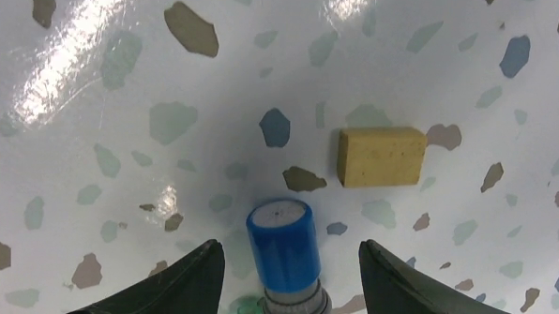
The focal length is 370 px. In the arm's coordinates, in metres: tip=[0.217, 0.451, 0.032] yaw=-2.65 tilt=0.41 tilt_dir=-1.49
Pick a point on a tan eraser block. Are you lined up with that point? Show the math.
Tan eraser block: at (383, 156)
Spot straight below the gripper: (289, 245)
Offset right in the image ≈ 0.038 m
Offset up in the image ≈ 0.033 m
Image right, in the arm's axes = (cos(yaw), sin(yaw)) = (cos(-2.65), sin(-2.65)) = (-0.882, -0.472)
Image up, in the arm's axes = (-sin(yaw), cos(yaw)) = (0.472, -0.882)
Move = offset right * image right + offset up * image up = 0.038 * (-0.882, -0.472) + 0.033 * (0.472, -0.882) = (-0.018, -0.047) m
Target = tip + move = (0.217, 0.451) + (-0.018, -0.047) = (0.199, 0.404) m
Distance to move = sqrt((-0.018)^2 + (-0.047)^2) = 0.050 m
Lined up (within 0.02 m)? 0.050 >= 0.02, so no
